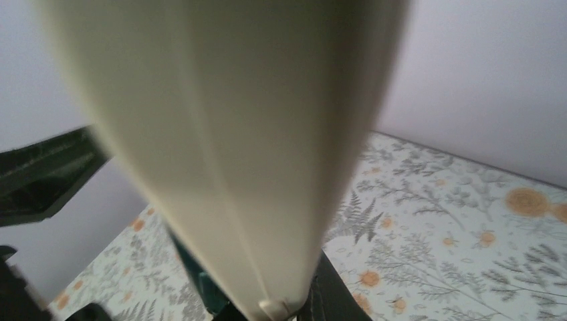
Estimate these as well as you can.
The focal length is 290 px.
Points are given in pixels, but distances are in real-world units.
distance from pixel (x=455, y=187) to pixel (x=388, y=297) is roughly 175 mm
A string stretched from pixel (x=384, y=110) to pixel (x=450, y=84) would measure 128 mm.
From the viewpoint of this photo, pixel (x=87, y=243) is 672 mm away.
